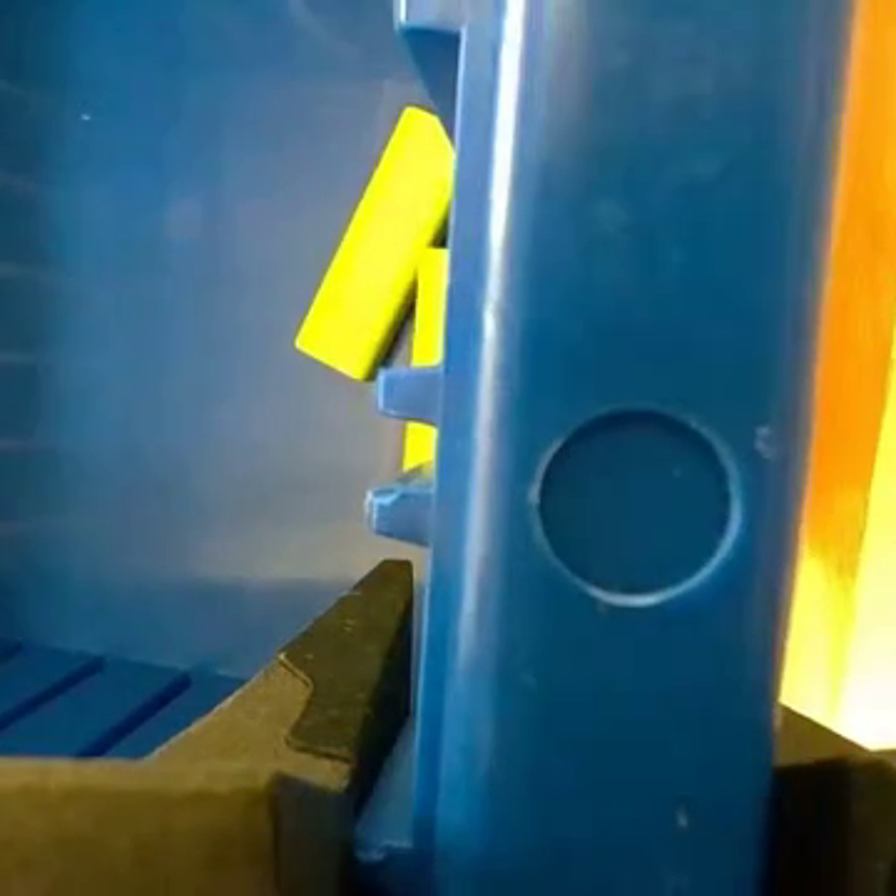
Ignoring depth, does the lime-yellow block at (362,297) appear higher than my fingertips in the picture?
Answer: Yep.
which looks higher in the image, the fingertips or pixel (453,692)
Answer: In the image, the fingertips appear higher than pixel (453,692).
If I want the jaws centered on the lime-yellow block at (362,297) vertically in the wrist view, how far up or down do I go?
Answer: The lime-yellow block at (362,297) is 16 mm up.
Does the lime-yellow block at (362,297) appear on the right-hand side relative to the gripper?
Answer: nope
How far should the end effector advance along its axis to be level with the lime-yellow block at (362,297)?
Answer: About 158 mm.
